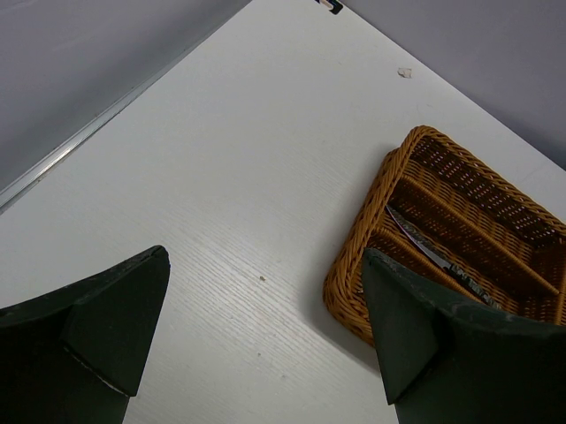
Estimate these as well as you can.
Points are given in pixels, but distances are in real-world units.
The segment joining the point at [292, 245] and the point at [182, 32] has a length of 34.7 cm.
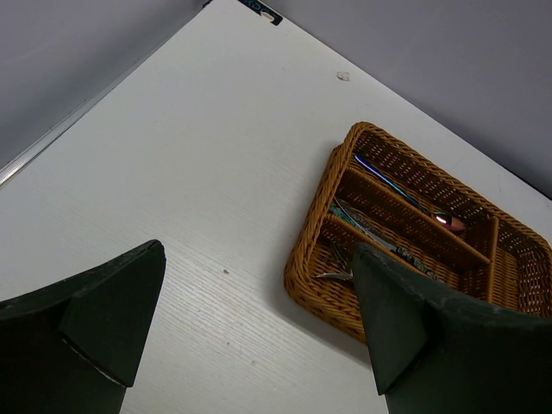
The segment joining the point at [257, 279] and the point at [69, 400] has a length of 33.4 cm.
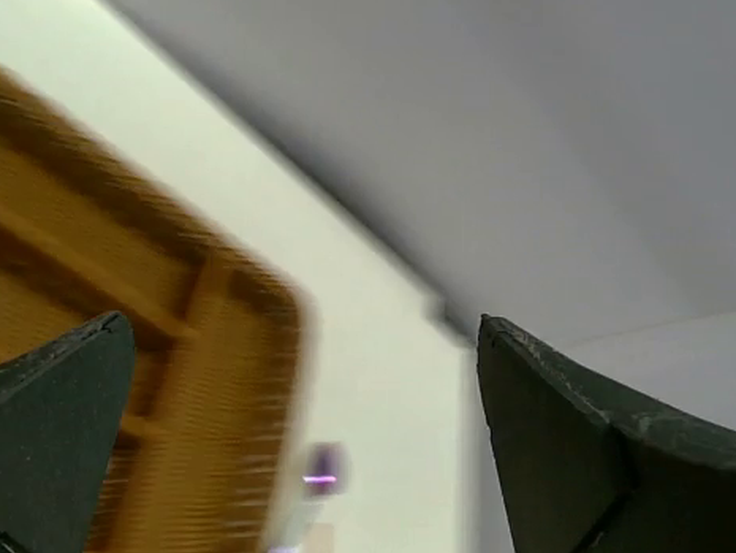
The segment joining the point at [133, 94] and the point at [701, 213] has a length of 63.9 cm.
